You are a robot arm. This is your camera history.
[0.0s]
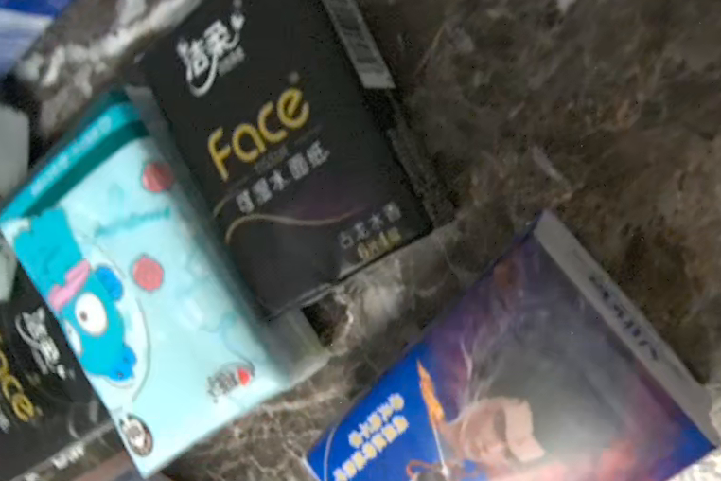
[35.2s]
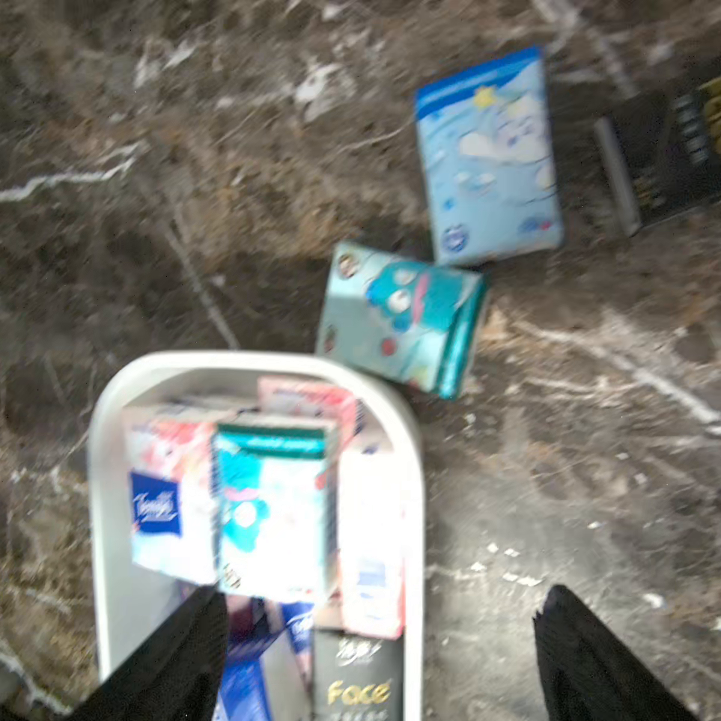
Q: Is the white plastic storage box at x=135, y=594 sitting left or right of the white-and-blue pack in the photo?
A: Left
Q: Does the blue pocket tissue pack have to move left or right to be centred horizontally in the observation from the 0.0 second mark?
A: Right
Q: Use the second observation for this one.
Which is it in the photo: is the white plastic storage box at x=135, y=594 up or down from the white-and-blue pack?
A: Down
